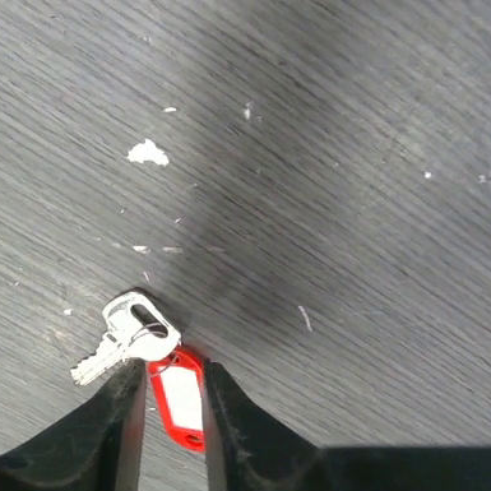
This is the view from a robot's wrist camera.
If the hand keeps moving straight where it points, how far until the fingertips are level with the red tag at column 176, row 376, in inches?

0.4 in

